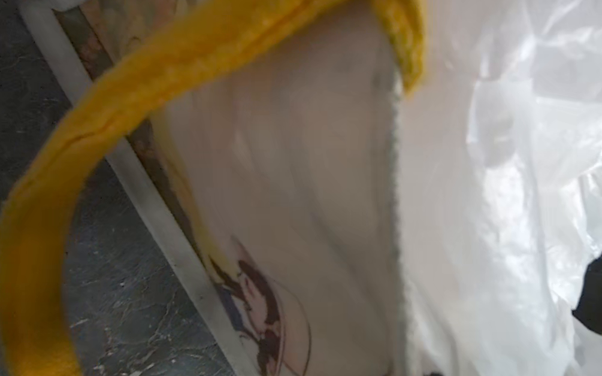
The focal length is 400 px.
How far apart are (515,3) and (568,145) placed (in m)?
0.040

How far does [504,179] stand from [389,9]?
3.6 centimetres

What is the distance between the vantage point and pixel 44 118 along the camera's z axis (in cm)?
23.7

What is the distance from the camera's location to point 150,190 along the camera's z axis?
25.4 centimetres

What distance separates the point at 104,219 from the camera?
24.1cm

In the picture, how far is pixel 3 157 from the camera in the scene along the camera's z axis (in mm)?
224

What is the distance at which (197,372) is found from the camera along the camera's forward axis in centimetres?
24.7

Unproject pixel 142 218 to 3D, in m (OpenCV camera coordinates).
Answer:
(-0.080, 0.015, 0.250)

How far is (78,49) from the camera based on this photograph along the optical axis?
24.7cm

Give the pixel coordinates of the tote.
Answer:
[295, 196]

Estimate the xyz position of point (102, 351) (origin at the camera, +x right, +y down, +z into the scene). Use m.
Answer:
(-0.088, 0.072, 0.227)

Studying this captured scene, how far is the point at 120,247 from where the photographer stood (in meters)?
0.241

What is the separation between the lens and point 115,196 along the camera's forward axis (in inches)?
9.66
